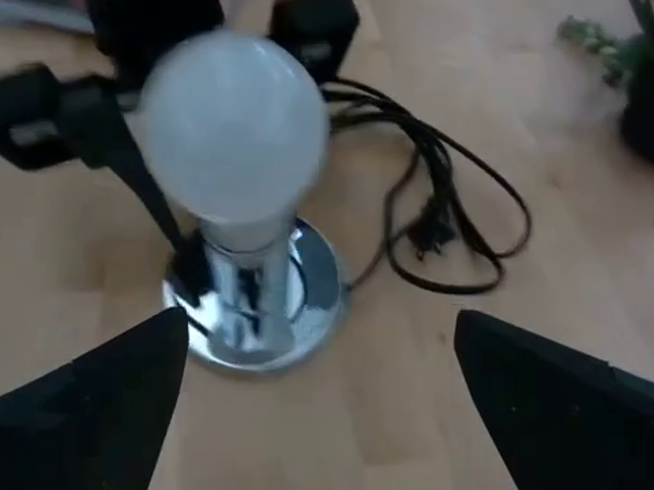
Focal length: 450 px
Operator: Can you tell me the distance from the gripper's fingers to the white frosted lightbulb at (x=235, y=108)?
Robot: 2.6 in
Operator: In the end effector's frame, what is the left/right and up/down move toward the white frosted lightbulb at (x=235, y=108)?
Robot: 0.9 in to the left, then 1.9 in up
